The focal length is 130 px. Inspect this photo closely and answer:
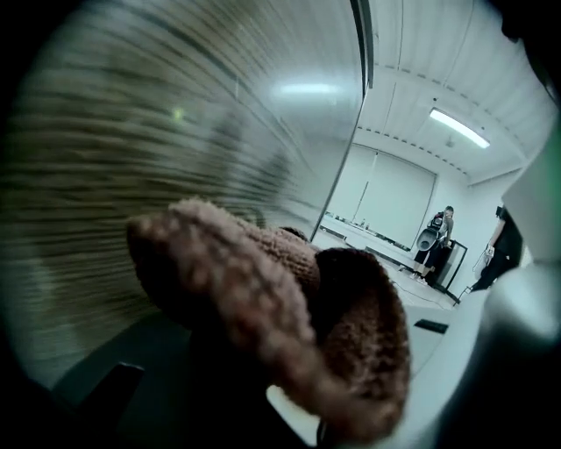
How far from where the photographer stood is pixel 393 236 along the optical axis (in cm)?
278.0

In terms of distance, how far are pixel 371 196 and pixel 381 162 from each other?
0.986 meters

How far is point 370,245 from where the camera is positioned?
2.917 metres

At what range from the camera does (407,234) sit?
2620 mm

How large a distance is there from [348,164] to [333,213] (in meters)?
1.422

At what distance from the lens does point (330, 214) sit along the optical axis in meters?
3.493

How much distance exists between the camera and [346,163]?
3.249 m

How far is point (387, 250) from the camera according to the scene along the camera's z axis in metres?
2.752

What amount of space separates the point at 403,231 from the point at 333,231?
1841 millimetres

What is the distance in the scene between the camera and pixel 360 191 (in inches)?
123.22

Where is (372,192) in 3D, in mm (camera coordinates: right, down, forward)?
(2283, -804, 3004)

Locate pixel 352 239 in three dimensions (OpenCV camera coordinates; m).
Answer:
(1.728, 0.404, 3.074)

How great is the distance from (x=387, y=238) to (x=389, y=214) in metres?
0.600

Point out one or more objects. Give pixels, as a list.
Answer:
- cloth (288, 307)

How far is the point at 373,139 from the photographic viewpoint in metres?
2.759
